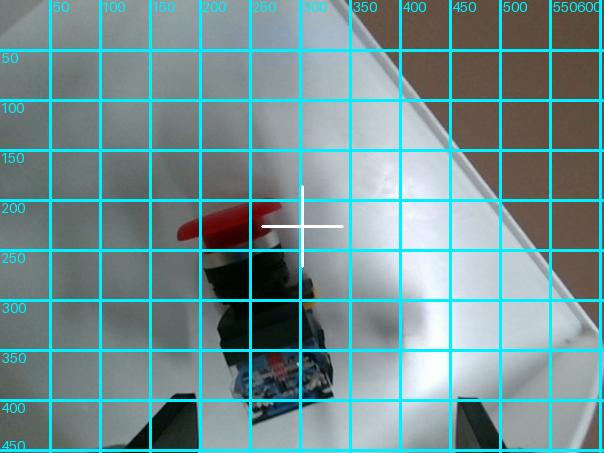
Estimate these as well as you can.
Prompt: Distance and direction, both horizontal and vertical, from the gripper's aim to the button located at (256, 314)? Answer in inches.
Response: The offset is 1.1in to the left and 1.4in up.

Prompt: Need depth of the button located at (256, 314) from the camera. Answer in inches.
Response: 6.3in.

